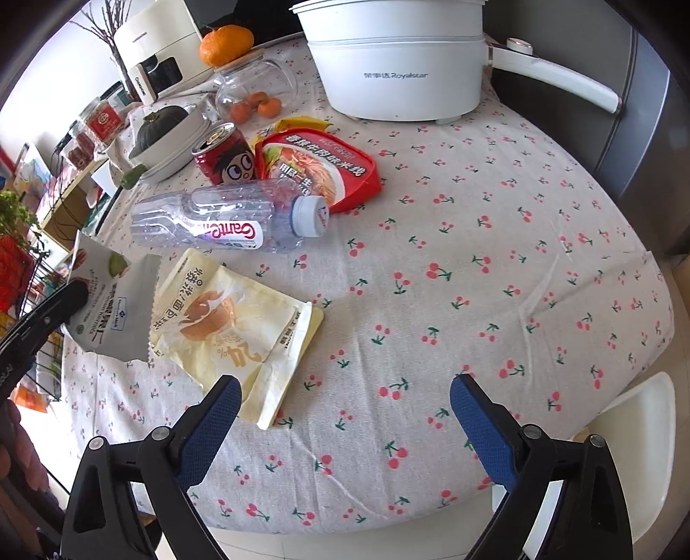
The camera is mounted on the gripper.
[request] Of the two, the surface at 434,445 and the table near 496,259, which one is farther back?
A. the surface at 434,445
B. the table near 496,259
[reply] B.
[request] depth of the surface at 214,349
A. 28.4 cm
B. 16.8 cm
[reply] B.
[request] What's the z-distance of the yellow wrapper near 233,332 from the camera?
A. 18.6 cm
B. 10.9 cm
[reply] A.
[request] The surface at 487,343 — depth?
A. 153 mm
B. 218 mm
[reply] A.
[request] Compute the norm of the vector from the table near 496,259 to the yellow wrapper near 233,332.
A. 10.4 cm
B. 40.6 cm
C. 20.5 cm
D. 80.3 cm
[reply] C.
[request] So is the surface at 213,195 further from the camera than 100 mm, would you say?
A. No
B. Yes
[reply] B.
